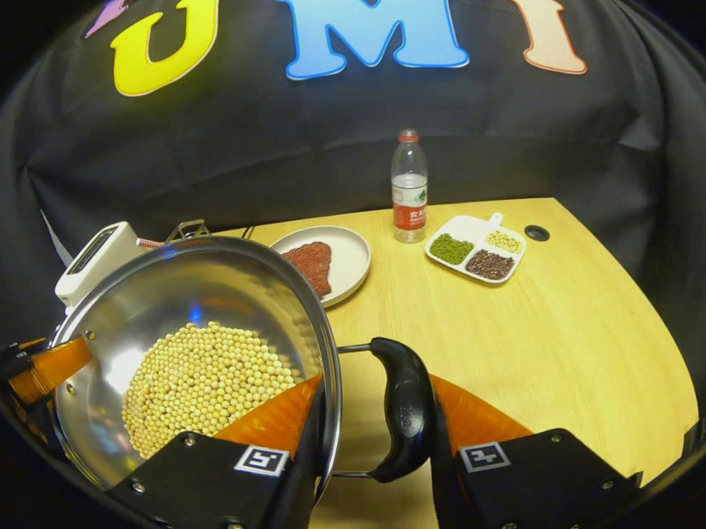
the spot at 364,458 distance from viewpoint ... 232 mm.
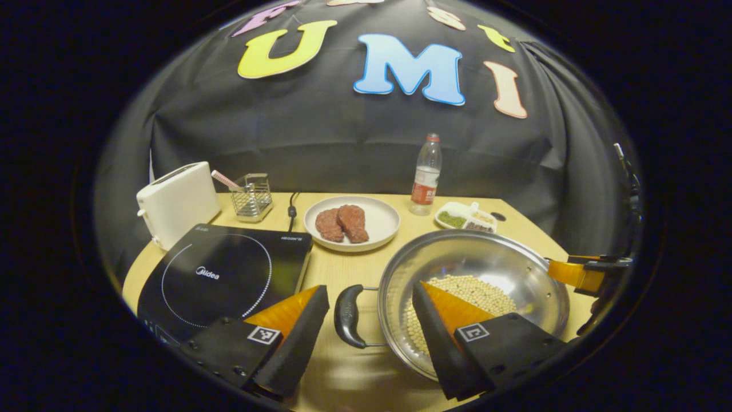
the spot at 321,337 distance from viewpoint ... 165 mm.
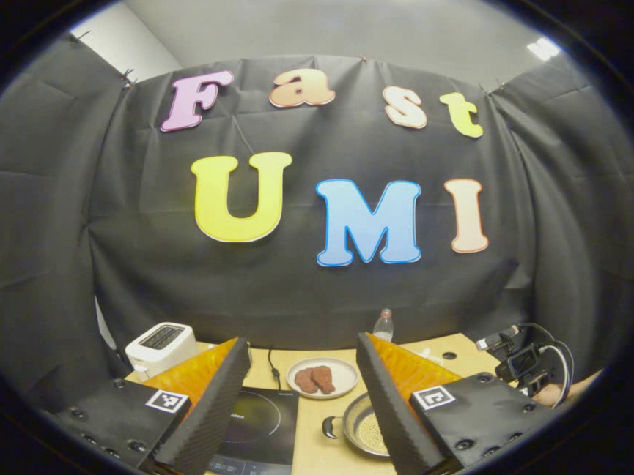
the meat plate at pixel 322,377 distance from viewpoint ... 557 mm.
